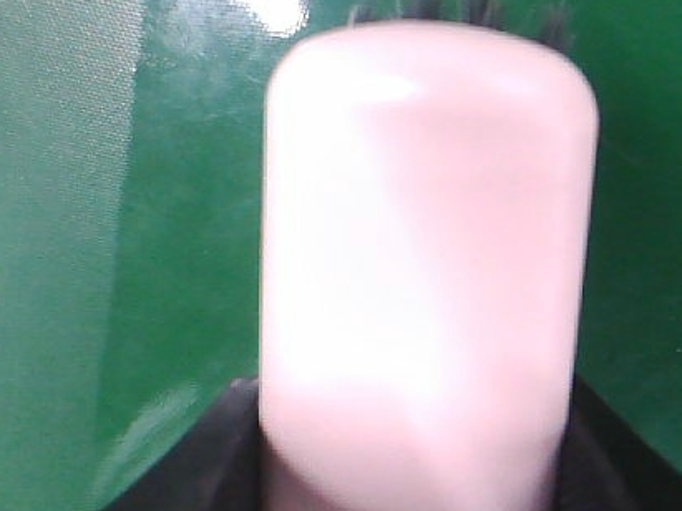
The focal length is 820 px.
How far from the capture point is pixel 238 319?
0.242 m

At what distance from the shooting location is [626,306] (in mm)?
222

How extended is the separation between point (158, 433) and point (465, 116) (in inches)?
7.61

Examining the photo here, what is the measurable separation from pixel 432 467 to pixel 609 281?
0.480ft

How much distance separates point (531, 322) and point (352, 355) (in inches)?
0.88

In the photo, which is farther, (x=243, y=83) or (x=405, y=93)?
(x=243, y=83)

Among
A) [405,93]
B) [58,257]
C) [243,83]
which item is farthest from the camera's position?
[58,257]

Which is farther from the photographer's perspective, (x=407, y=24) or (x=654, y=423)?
(x=654, y=423)

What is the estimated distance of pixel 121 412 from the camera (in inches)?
10.18

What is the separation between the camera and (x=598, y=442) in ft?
0.320

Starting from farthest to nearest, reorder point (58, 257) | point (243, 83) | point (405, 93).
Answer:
point (58, 257) > point (243, 83) > point (405, 93)

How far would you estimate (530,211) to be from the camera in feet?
0.318

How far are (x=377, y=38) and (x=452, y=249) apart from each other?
27 mm

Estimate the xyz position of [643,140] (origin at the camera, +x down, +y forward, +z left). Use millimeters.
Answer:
(-30, 207, -78)

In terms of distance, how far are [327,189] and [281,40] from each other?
0.128 metres

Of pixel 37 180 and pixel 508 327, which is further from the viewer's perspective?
pixel 37 180

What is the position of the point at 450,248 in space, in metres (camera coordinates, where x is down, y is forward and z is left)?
(-0.001, 0.096, -0.013)

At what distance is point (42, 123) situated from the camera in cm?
23.4

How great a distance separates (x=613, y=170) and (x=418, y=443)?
0.440ft

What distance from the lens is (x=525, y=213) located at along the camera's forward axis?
0.097 m

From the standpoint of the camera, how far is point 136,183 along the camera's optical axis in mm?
234

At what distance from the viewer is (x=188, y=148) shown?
0.751 feet

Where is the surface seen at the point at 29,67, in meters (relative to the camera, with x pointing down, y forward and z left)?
(-0.051, 0.229, 0.084)
